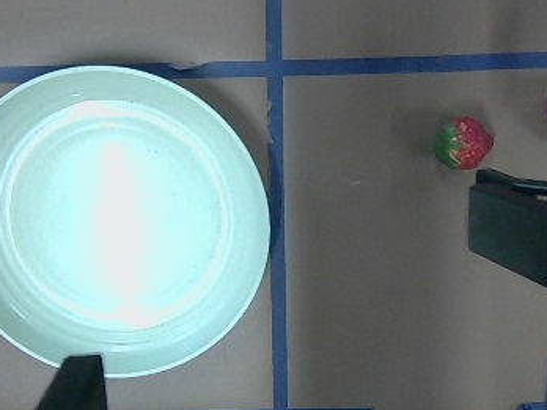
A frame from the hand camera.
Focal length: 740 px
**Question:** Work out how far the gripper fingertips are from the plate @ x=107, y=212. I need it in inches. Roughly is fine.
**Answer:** 13 inches

